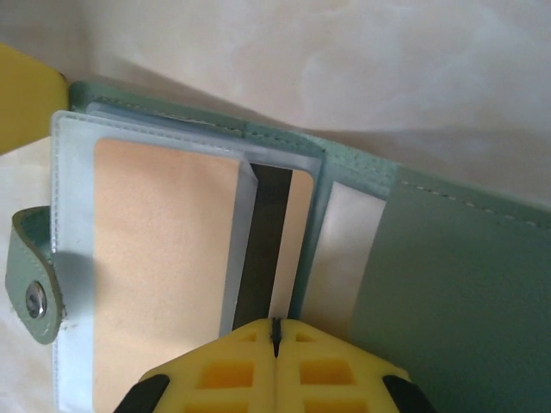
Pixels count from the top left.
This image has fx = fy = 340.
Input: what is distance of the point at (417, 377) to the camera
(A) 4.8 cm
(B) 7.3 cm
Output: (B) 7.3 cm
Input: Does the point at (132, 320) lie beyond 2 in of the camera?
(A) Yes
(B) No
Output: (A) Yes
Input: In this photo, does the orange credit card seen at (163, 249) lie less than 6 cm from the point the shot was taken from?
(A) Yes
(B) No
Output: (B) No
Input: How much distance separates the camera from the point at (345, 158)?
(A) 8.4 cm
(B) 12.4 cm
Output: (A) 8.4 cm
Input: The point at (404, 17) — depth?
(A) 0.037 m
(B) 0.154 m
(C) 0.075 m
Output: (C) 0.075 m
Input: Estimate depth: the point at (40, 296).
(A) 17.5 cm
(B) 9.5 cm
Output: (B) 9.5 cm
